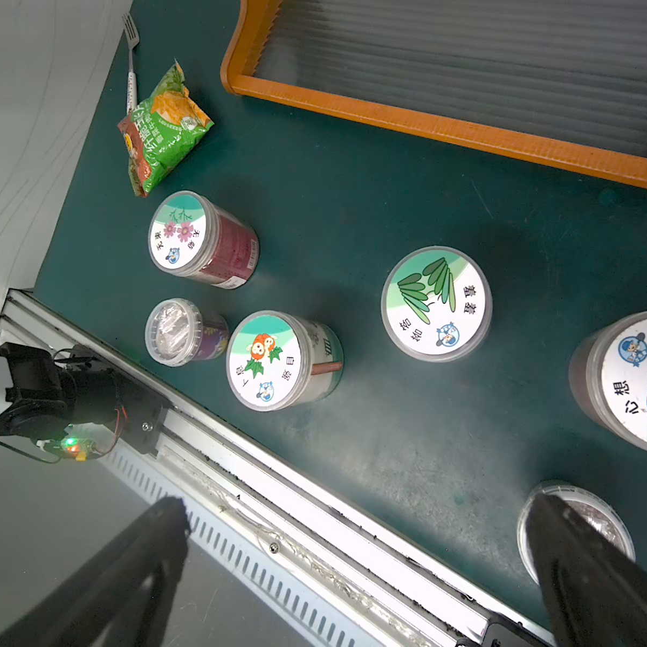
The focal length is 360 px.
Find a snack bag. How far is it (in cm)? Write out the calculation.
Location: (165, 126)
Opposite edges: (135, 109), (185, 155)
Size in the image = sqrt((185 - 135)^2 + (155 - 109)^2) = 68 px
Physical size: about 9.7 cm
Distance = focal length * physical size / size in the image = 360 * 9.7 / 68 = 51.4 cm
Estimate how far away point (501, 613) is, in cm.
30.8
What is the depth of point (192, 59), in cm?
54.2
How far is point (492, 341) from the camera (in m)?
0.341
